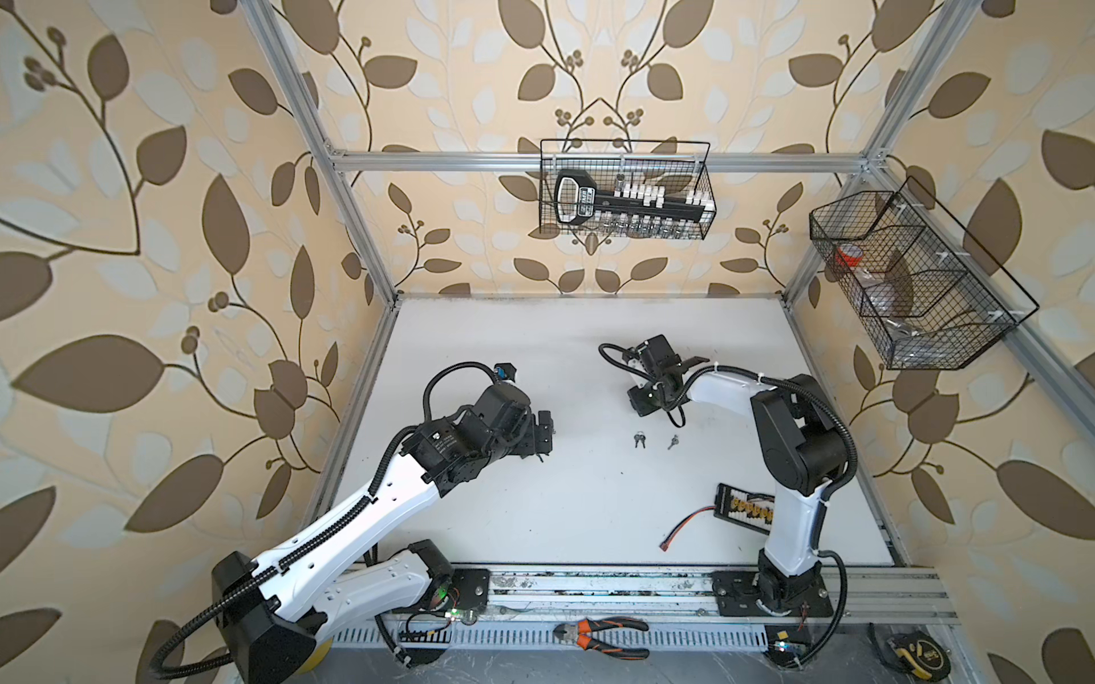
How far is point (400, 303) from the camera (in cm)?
124.6
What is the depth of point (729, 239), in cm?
111.2
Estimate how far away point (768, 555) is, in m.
0.660
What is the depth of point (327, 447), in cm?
97.8
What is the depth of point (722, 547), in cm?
80.9
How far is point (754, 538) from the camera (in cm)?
81.2
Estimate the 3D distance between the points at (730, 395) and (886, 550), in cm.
52.1
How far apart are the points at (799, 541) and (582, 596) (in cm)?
38.6
